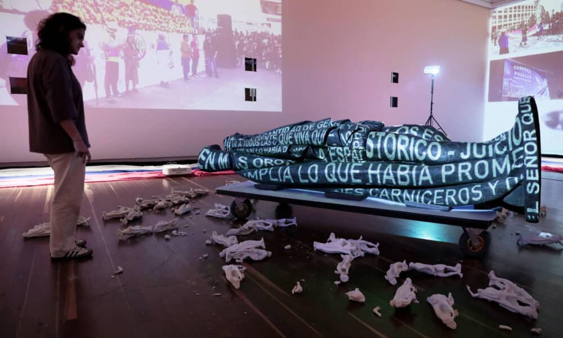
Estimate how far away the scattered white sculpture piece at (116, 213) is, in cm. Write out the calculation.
Opposite edges: (102, 217), (133, 208)
Actual span ≈ 18.8 cm
Span in pixels = sqrt((133 - 102)^2 + (217 - 208)^2) = 32 px
Focal length ≈ 360 px
Depth = focal length * actual span / span in pixels = 360 * 18.8 / 32 = 211.5 cm
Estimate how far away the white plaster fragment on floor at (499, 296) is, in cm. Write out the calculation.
Opposite edges: (466, 285), (538, 314)
Actual span ≈ 23.0 cm
Span in pixels = sqrt((538 - 466)^2 + (314 - 285)^2) = 78 px
Depth = focal length * actual span / span in pixels = 360 * 23.0 / 78 = 106.2 cm
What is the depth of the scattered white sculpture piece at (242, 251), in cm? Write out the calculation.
Opposite edges: (218, 254), (265, 248)
Actual span ≈ 19.4 cm
Span in pixels = sqrt((265 - 218)^2 + (254 - 248)^2) = 47 px
Depth = focal length * actual span / span in pixels = 360 * 19.4 / 47 = 148.6 cm
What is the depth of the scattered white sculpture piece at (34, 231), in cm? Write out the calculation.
Opposite edges: (23, 233), (50, 229)
Actual span ≈ 13.5 cm
Span in pixels = sqrt((50 - 23)^2 + (233 - 229)^2) = 27 px
Depth = focal length * actual span / span in pixels = 360 * 13.5 / 27 = 180.0 cm
